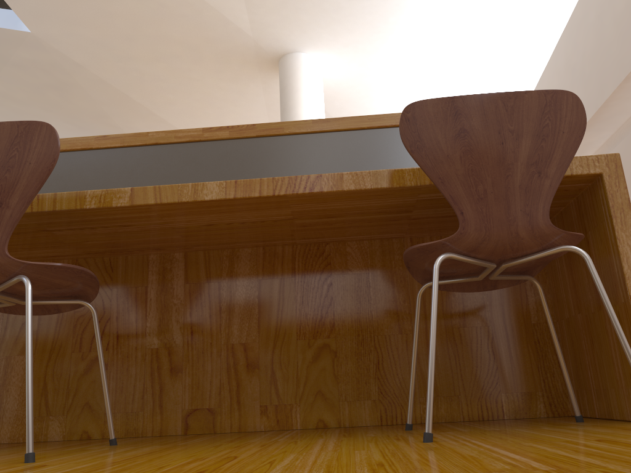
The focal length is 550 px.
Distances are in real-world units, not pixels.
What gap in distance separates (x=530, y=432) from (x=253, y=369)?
84 centimetres

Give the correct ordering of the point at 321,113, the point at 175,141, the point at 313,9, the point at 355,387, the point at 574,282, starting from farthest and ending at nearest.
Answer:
the point at 321,113, the point at 313,9, the point at 175,141, the point at 355,387, the point at 574,282

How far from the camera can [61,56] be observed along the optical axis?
5.63 m

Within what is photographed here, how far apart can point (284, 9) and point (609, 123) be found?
2803mm

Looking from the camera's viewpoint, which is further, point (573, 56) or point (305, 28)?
point (305, 28)

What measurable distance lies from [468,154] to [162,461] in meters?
0.81

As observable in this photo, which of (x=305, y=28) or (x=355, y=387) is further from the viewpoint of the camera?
(x=305, y=28)

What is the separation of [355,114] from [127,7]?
2.67 m

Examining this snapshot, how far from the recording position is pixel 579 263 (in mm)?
1438

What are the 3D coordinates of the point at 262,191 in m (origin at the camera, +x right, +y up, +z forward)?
(-0.13, 0.11, 1.32)

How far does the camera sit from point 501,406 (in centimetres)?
157

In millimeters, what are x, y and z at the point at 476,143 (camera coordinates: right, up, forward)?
(333, 193, 1132)

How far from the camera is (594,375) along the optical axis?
1.39 metres

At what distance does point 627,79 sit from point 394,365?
6.40ft

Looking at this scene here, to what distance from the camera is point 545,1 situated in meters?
3.78

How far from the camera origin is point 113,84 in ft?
19.9

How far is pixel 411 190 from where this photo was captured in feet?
4.35

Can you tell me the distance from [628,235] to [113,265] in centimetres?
147

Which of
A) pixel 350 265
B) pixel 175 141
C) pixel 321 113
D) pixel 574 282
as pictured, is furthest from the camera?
pixel 321 113

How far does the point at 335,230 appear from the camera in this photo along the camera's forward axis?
1.61 meters

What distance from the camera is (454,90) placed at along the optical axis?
18.6ft

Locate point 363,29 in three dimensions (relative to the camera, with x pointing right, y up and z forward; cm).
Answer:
(43, 183, 482)

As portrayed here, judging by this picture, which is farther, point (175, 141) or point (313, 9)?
point (313, 9)
